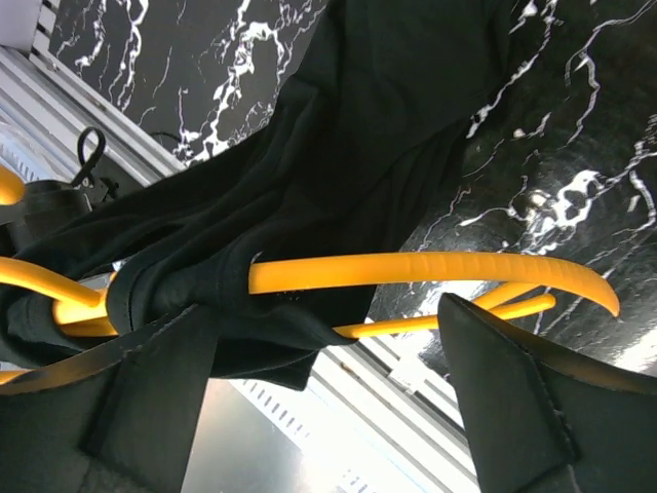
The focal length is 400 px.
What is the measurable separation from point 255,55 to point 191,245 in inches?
10.78

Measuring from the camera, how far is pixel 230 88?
377 mm

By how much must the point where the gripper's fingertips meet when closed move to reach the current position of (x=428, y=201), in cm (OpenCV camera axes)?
(7.6, -5.7, 16.2)

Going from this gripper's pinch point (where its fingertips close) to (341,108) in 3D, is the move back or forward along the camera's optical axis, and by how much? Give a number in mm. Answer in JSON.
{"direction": "forward", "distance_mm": 154}

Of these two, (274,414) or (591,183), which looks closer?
(591,183)

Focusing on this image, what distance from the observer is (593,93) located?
27.2cm

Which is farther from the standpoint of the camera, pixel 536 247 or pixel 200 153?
pixel 200 153

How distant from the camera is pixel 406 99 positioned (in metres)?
0.289

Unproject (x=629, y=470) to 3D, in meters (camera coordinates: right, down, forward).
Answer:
(0.044, 0.032, 0.058)

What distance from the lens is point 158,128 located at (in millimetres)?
419

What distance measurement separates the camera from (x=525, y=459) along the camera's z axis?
0.084 metres

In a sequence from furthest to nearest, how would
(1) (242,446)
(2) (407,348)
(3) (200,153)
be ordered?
(1) (242,446) > (3) (200,153) > (2) (407,348)

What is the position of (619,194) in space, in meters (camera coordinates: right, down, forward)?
(0.201, -0.039, 0.278)

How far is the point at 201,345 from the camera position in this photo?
0.130 m

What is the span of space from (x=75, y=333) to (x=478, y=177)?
27.9cm

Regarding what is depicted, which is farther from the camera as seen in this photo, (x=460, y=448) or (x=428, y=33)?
(x=460, y=448)

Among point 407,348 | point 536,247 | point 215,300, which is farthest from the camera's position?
point 407,348

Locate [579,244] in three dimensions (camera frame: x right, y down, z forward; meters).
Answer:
(0.182, -0.004, 0.293)

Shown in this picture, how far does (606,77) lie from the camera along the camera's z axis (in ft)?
0.878

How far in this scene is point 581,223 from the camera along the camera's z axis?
0.951 ft

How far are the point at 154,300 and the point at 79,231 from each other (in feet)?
0.208

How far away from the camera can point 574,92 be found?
0.905ft

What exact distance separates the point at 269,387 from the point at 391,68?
1.084ft

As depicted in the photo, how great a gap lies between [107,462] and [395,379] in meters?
0.326

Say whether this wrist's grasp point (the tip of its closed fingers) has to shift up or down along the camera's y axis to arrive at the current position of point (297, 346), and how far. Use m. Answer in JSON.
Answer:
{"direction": "down", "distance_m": 0.024}

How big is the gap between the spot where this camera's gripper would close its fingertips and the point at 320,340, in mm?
36

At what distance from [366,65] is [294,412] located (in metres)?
0.340
